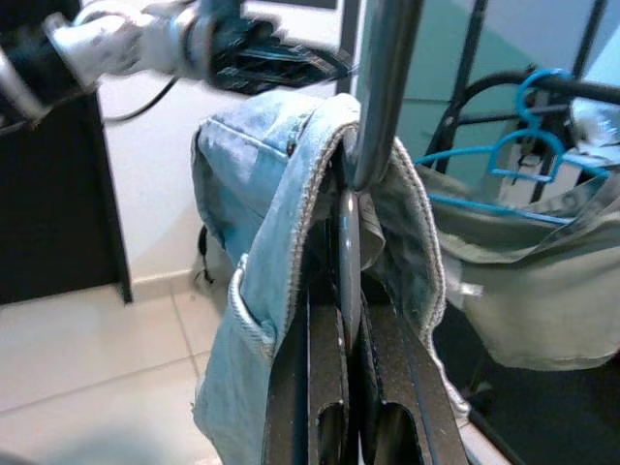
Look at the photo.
### Which is nearer to the camera, would you say: the spot at pixel [606, 219] or the spot at pixel [299, 389]?
The spot at pixel [299, 389].

### the depth at the spot at pixel [23, 90]?
About 12.0 inches.

### Compute the depth of the spot at pixel [549, 266] in camera coordinates.
About 19.7 inches.

### Can you tell me which is farther away, the spot at pixel [338, 396] or the spot at pixel [593, 349]?
The spot at pixel [593, 349].

### i need the depth for the spot at pixel [388, 359]
About 2.7 inches.

### How far is the spot at pixel [549, 266] from the spot at pixel [593, 349]?
About 4.9 inches.

